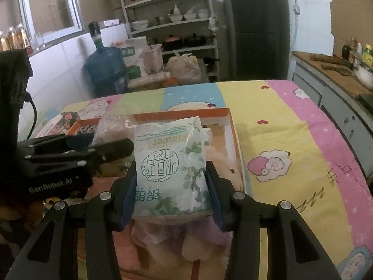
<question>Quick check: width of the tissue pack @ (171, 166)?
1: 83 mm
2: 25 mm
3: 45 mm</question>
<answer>3</answer>
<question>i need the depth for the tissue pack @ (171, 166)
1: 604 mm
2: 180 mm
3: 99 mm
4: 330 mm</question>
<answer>3</answer>
